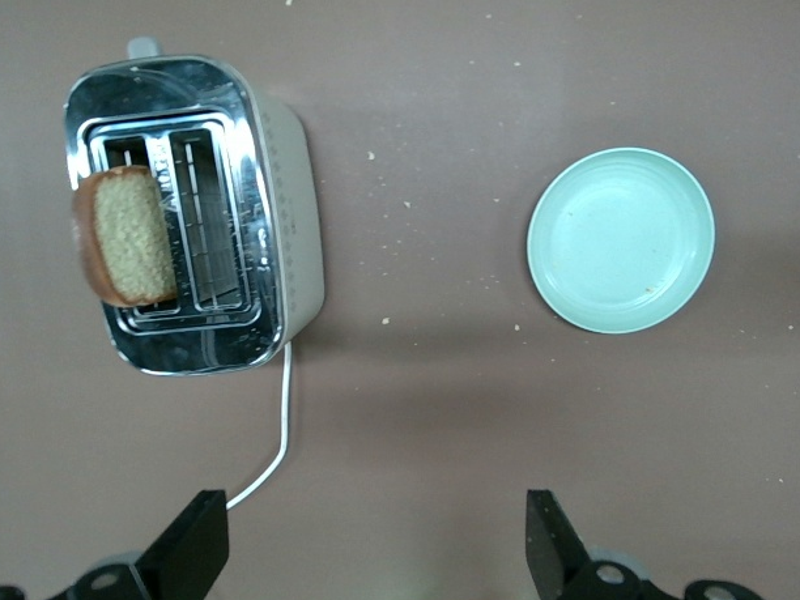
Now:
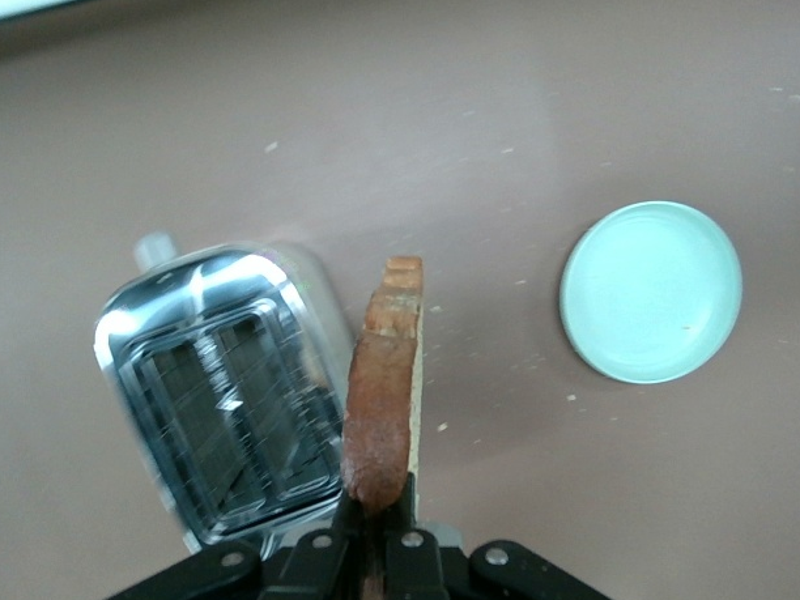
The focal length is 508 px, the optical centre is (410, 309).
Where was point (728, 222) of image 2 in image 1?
[721, 195]
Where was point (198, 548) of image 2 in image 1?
[110, 333]
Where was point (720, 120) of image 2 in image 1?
[743, 87]
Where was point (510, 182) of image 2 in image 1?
[511, 96]
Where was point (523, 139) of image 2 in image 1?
[536, 56]
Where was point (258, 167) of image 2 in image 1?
[270, 19]
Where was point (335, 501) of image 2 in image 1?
[243, 325]
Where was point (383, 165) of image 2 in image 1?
[391, 47]
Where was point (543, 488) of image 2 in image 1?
[466, 407]
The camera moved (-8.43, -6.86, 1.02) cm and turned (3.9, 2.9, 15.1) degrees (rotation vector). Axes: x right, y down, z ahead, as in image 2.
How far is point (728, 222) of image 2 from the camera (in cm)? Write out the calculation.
In image 1: (721, 195)
Lens distortion: small
Without the rotation = (721, 195) rotated by (-3.9, -2.9, -15.1) degrees = (648, 163)
Shift in x = 648 - 728 = -80 px
Pixels from centre = 648 - 410 = 238 px
Depth = (focal length · move right - pixels from centre · move ahead) / shift = (508 · (-8.43) - 238 · 1.02) / (-80) = (-4282.44 - 242.76) / (-80) = -4525.2 / (-80) = 56.6 cm
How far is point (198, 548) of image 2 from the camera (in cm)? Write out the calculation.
In image 1: (110, 333)
Lens distortion: small
Without the rotation = (110, 333) rotated by (-3.9, -2.9, -15.1) degrees = (93, 453)
Shift in x = 93 - 198 = -105 px
Pixels from centre = 93 - 410 = -317 px
Depth = (focal length · move right - pixels from centre · move ahead) / shift = (508 · (-8.43) - (-317) · 1.02) / (-105) = (-4282.44 - (-323.34)) / (-105) = -3959.1 / (-105) = 37.7 cm
